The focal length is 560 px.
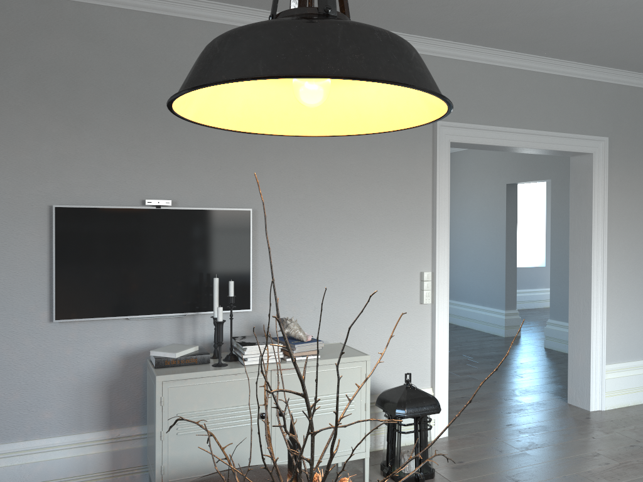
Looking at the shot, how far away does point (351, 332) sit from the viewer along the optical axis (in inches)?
142

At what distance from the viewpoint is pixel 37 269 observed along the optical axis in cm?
289

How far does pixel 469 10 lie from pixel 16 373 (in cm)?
319

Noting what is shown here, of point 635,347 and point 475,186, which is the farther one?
point 475,186

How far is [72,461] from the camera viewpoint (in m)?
2.93

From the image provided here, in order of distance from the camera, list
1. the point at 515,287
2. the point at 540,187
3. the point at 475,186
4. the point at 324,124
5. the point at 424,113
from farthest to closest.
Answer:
the point at 540,187, the point at 475,186, the point at 515,287, the point at 324,124, the point at 424,113

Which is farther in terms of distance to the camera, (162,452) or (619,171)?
(619,171)

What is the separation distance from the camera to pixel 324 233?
11.6ft

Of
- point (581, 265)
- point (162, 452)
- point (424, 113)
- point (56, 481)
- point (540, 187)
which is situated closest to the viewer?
point (424, 113)

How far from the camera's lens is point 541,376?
217 inches

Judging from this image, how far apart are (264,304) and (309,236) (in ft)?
1.66

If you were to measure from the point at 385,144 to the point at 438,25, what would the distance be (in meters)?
0.81

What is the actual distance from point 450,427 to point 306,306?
1542 millimetres

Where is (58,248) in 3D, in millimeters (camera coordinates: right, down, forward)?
(-1365, 59, 2886)

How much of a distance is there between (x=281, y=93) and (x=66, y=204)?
2.15 metres

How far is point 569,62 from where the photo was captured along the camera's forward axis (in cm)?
423

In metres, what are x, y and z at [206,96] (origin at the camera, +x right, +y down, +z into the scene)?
(-0.22, -0.27, 1.08)

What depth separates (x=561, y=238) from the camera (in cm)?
669

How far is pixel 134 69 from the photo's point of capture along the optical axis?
306 cm

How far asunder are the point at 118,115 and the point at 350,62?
2552 mm

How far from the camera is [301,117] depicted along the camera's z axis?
1231 mm

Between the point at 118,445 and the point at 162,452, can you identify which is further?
the point at 118,445

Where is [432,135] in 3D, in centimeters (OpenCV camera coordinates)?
(76, -70, 384)
